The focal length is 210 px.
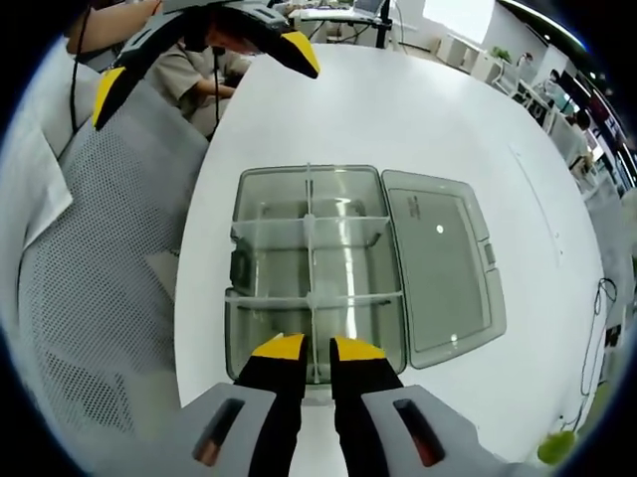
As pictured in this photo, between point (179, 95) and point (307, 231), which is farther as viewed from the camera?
point (179, 95)

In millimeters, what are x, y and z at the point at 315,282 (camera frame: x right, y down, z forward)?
(-4, 33, 175)

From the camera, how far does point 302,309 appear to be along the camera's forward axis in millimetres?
165

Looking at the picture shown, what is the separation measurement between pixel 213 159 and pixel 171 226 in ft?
0.33

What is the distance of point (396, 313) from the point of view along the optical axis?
131 mm

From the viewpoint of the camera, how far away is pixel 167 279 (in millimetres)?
181

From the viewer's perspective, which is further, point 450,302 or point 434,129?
point 434,129

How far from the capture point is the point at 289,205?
0.661 ft

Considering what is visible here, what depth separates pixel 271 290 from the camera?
0.562 ft

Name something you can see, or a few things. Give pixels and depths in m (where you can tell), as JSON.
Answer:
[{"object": "plastic box", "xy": [234, 327], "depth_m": 0.124}, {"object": "lid", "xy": [442, 267], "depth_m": 0.157}, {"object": "clear divider", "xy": [309, 198]}]

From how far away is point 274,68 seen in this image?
345mm

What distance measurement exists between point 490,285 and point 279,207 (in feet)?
0.72

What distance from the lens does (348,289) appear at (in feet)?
0.57

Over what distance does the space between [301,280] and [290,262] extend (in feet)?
0.06

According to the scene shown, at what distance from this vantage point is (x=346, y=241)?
18.0cm

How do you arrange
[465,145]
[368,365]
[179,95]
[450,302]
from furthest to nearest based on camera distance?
1. [179,95]
2. [465,145]
3. [450,302]
4. [368,365]

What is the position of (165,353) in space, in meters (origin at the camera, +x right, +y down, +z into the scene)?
(-0.155, 0.112, 0.149)

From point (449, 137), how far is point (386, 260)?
0.26 metres
